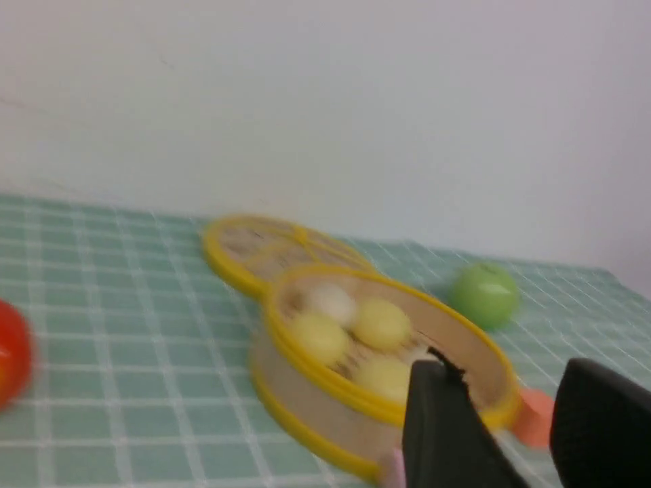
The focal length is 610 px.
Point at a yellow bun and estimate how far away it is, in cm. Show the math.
Location: (381, 327)
Edge pixels: (356, 316), (412, 333)
Span in the image = sqrt((412 - 356)^2 + (333 - 316)^2) = 59 px
Physical span ≈ 5.7 cm
Depth = focal length * physical span / span in the image = 610 * 5.7 / 59 = 58.9 cm
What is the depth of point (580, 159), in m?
0.99
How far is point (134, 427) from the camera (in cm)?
43.0
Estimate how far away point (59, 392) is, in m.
0.44
